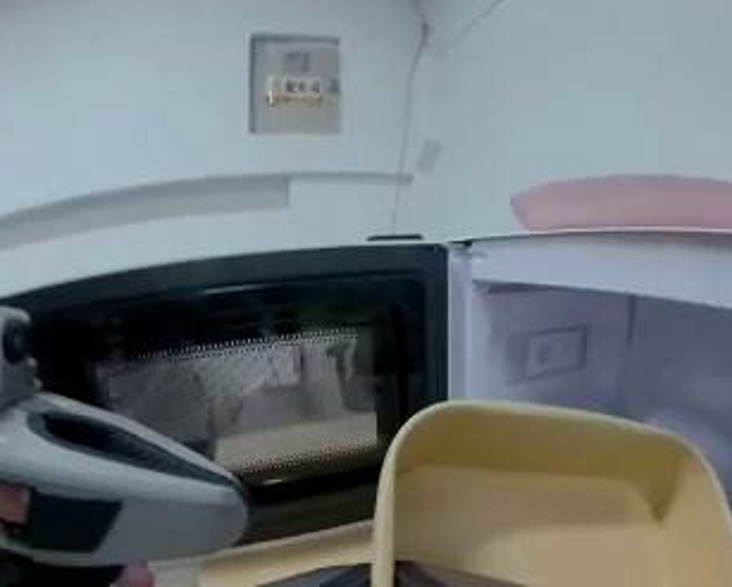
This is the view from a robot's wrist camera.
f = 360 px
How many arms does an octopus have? An octopus has eight arms.
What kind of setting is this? Indoors, by an open microwave
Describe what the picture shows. A pale yellow container is in front of an open microwave with a pink object on top, while a grey and black device is at the left edge and a white wall is behind.
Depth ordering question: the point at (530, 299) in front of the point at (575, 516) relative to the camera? nope
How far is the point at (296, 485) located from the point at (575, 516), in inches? It comes to 8.8 inches.
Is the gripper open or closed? It isn't clear from this view whether the gripper is open or closed.
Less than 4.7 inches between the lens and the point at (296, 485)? nope
